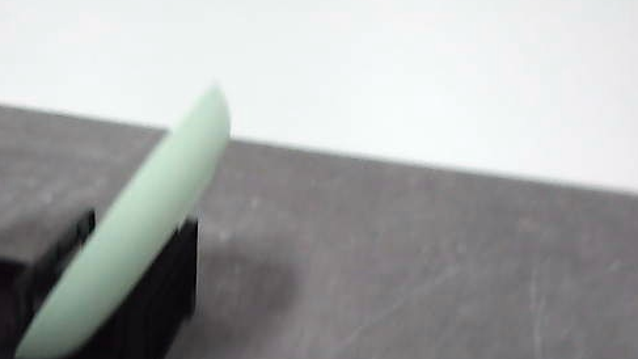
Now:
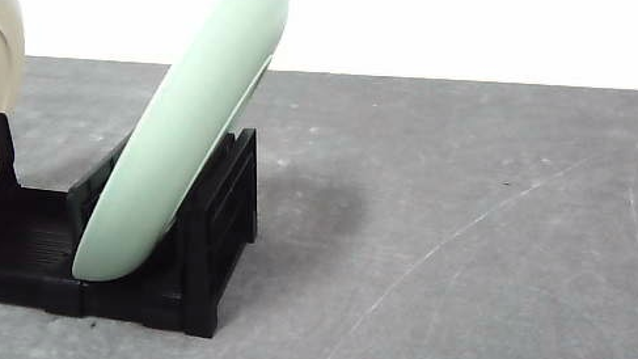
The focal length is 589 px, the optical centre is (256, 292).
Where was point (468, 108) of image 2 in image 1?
[397, 190]
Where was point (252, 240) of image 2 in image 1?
[189, 317]
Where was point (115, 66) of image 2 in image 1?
[69, 122]
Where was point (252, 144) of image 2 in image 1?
[193, 232]
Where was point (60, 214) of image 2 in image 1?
[5, 280]
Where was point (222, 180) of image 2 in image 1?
[162, 271]
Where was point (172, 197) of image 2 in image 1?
[114, 295]
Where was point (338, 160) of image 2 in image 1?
[276, 236]
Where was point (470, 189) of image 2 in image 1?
[393, 273]
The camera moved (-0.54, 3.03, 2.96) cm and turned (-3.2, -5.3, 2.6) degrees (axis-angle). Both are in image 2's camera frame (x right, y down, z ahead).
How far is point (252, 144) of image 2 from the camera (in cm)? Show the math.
Same point in image 1: (193, 232)
Lens distortion: small
With the camera's turn undone = (193, 232) rotated by (3.2, 5.3, -2.6) degrees = (244, 201)
Disparity in y = 201 - 144 = 57 px
Pixels from centre = 201 - 292 = -91 px
Depth = (focal length * move down - pixels from centre * move ahead) / disparity = (589 * 3.03 - (-91) * 2.96) / 57 = (1784.67 - (-269.36)) / 57 = 2054.03 / 57 = 36.0 cm
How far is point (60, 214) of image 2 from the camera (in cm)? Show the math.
Same point in image 1: (5, 280)
Lens distortion: small
With the camera's turn undone = (5, 280) rotated by (3.2, 5.3, -2.6) degrees = (66, 258)
Disparity in y = 258 - 214 = 44 px
Pixels from centre = 258 - 292 = -34 px
Depth = (focal length * move down - pixels from centre * move ahead) / disparity = (589 * 3.03 - (-34) * 2.96) / 44 = (1784.67 - (-100.64)) / 44 = 1885.31 / 44 = 42.8 cm
